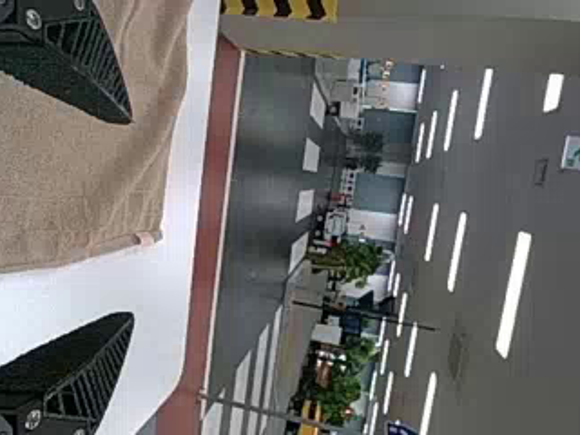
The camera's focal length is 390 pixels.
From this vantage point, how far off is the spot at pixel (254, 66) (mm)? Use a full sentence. The camera is separated from the spot at pixel (254, 66) by 3480 millimetres.
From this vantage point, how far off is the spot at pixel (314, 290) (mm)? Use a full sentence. The camera is separated from the spot at pixel (314, 290) by 9631 millimetres.
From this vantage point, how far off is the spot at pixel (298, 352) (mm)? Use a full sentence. The camera is separated from the spot at pixel (298, 352) by 9829 millimetres.
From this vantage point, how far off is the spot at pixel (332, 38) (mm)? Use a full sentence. The camera is separated from the spot at pixel (332, 38) by 2486 millimetres.
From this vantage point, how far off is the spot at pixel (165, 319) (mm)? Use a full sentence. The camera is separated from the spot at pixel (165, 319) by 632 millimetres.
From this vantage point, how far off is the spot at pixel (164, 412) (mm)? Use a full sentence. The camera is separated from the spot at pixel (164, 412) by 2622 millimetres.
